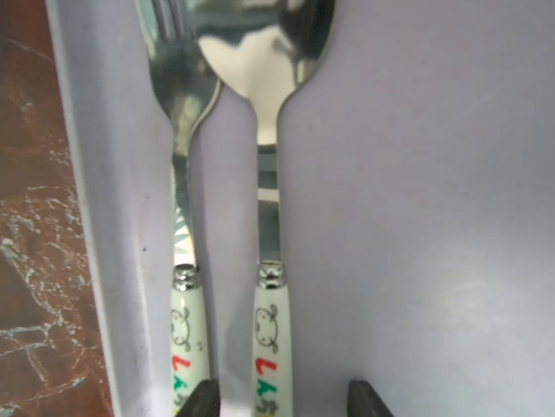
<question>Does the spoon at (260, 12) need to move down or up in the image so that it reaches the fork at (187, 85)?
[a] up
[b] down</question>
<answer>[b]</answer>
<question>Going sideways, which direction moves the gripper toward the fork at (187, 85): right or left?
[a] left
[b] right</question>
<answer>[a]</answer>
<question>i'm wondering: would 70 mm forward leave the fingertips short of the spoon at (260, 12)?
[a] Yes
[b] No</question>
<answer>[b]</answer>
